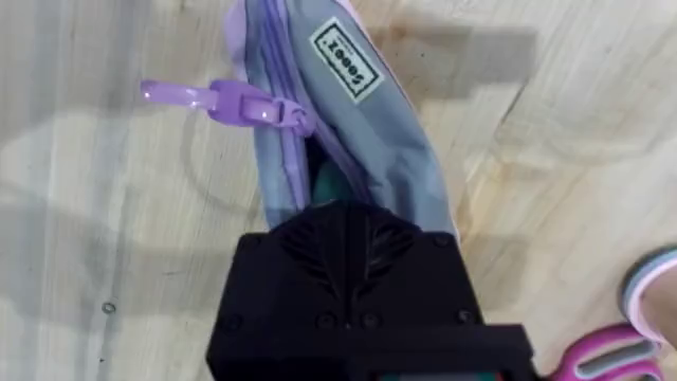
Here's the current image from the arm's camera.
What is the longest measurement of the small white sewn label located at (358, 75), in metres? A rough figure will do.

~0.04 metres.

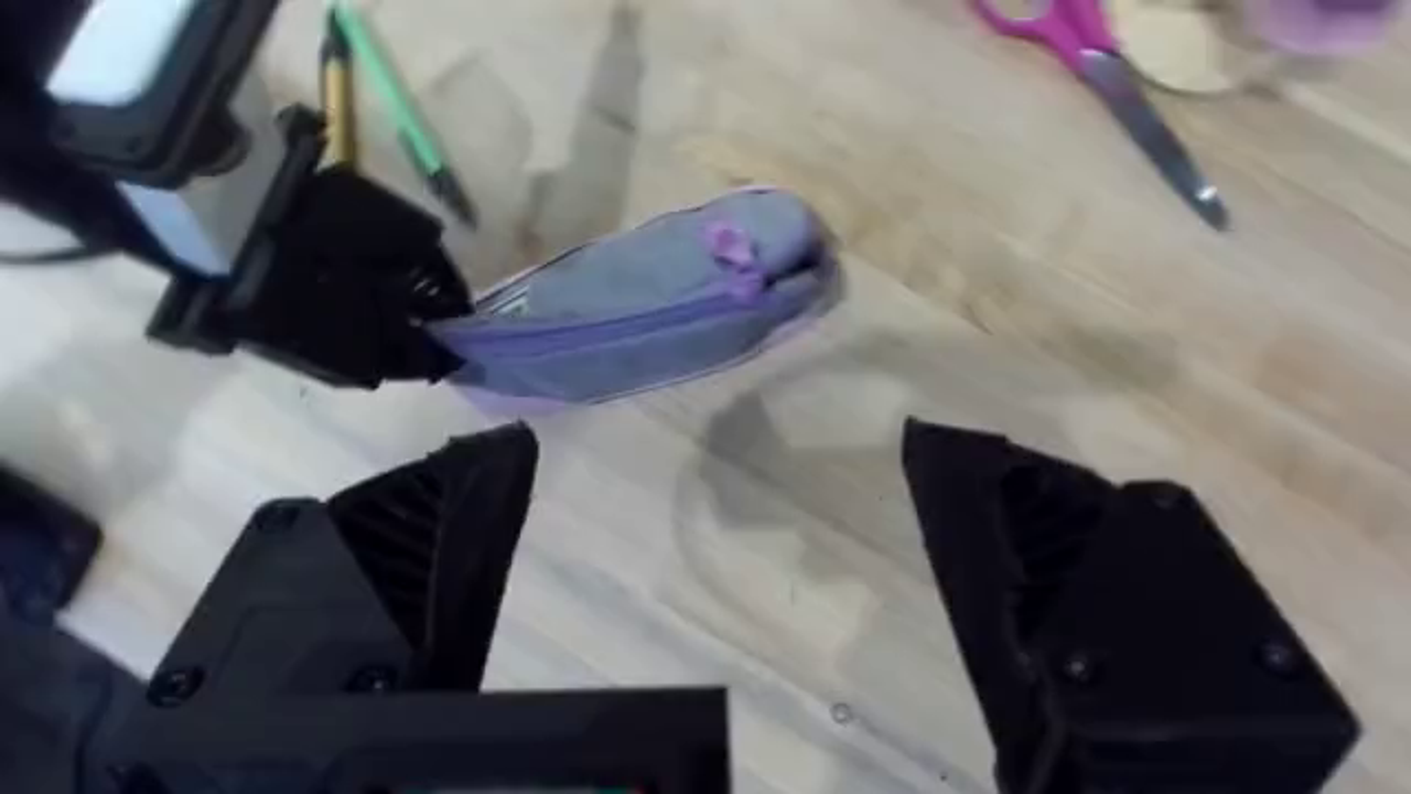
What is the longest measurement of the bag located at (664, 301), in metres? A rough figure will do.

~0.20 metres.

